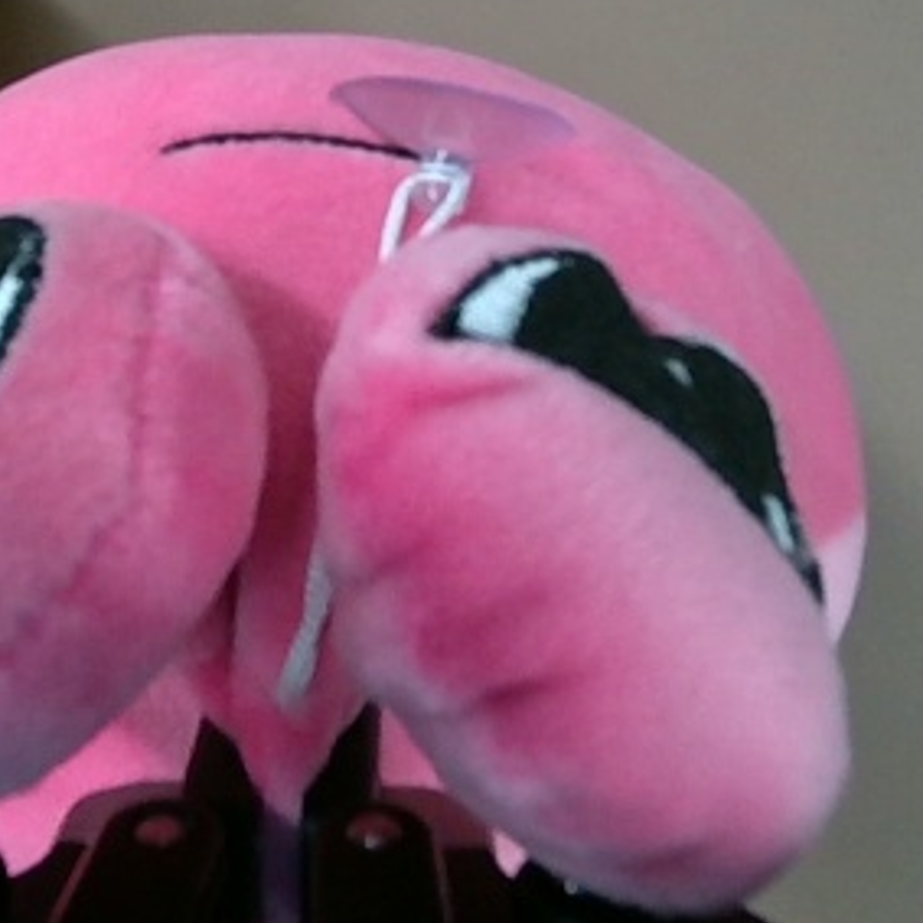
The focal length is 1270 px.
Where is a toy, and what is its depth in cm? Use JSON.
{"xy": [109, 458], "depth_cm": 9.6}
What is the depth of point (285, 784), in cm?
12.8
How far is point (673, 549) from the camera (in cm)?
9.1
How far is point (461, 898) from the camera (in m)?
0.11
